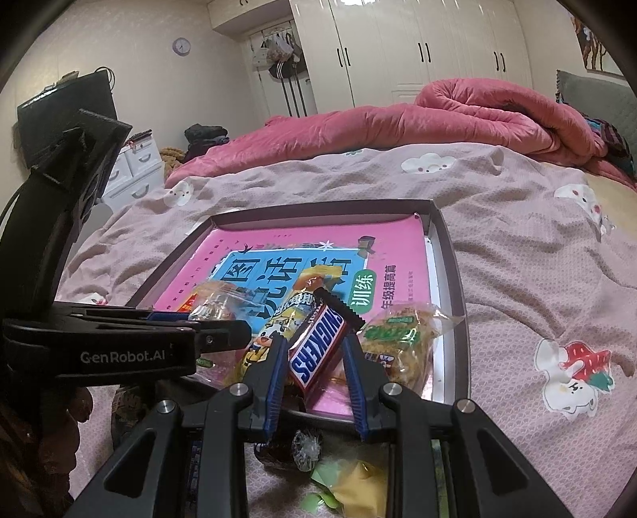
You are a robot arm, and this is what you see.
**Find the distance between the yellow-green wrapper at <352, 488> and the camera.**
About 70 millimeters

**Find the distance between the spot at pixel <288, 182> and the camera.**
About 429 millimeters

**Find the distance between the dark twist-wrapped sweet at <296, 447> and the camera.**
About 93 millimeters

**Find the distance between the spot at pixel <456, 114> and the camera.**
About 534 millimeters

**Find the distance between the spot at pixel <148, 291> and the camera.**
About 235 millimeters

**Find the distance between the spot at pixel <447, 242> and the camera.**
About 186 millimeters

